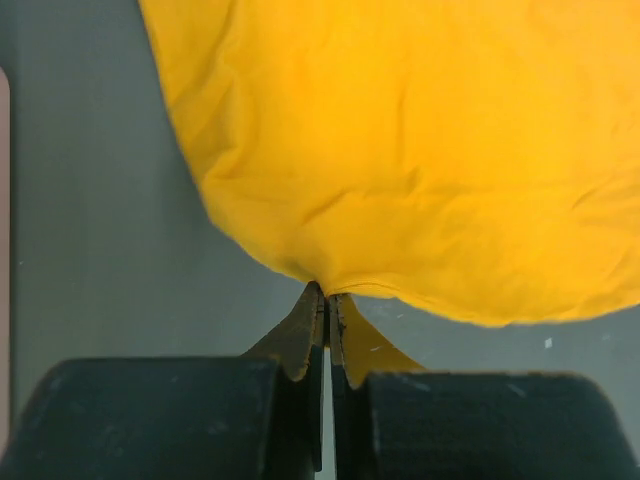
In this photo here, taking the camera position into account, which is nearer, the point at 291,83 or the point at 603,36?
the point at 291,83

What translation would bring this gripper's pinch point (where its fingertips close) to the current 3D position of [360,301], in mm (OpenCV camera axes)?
(25, 26, 139)

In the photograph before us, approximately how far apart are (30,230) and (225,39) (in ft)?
0.567

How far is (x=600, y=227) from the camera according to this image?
0.323 meters

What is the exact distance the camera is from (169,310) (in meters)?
0.264

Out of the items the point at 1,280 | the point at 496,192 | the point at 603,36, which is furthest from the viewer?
the point at 603,36

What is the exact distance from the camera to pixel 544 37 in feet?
1.013

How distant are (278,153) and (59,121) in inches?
5.48

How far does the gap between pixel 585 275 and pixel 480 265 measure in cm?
10.4

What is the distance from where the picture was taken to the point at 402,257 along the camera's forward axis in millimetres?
276

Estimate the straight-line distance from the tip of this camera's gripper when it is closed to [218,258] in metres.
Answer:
0.142

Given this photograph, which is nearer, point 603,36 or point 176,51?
point 176,51

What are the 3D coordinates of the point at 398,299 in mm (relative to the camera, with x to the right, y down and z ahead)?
(55, 44, 296)

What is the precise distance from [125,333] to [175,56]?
185 millimetres

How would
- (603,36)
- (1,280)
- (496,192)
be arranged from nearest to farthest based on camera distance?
(1,280) → (496,192) → (603,36)

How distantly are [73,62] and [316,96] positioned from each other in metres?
0.156

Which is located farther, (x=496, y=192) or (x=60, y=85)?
(x=496, y=192)

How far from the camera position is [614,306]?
330mm

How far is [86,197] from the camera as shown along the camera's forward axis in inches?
9.83

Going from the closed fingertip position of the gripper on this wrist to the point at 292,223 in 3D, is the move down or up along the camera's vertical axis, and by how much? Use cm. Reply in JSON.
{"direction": "up", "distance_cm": 3.0}

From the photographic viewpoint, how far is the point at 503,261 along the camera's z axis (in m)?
0.297

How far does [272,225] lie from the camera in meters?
0.248

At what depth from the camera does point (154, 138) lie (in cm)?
25.7

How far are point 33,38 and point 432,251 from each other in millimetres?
293

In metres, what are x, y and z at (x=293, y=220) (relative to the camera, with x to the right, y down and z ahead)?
(-0.020, -0.013, 0.253)

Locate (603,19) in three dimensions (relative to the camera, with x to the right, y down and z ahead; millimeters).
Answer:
(231, -184, 321)

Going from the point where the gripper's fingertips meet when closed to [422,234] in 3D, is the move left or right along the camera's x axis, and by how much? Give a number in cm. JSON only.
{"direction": "right", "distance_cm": 6.9}
